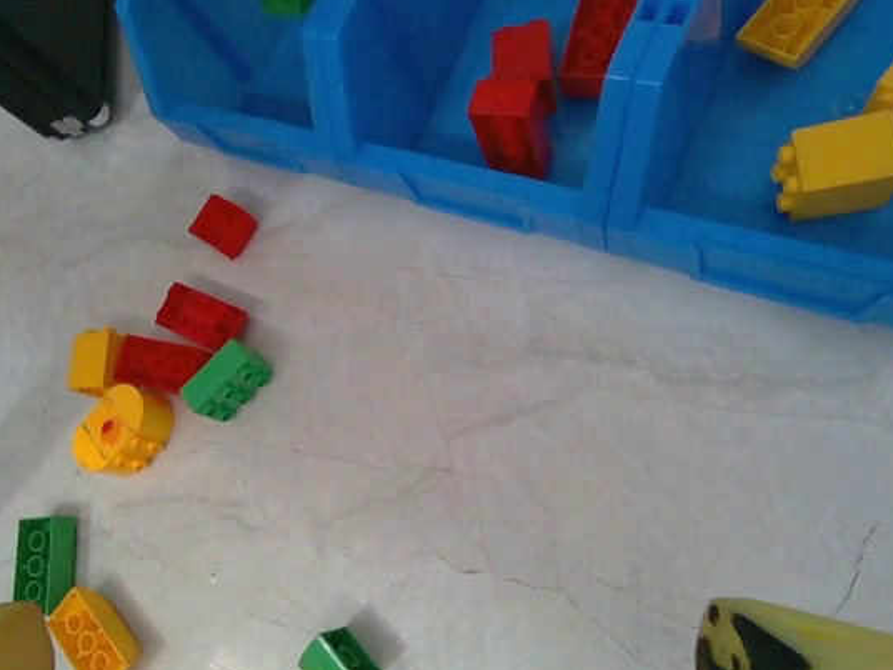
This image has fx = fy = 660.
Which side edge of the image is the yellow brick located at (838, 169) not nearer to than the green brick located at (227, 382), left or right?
left

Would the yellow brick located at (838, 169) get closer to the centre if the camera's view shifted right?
yes

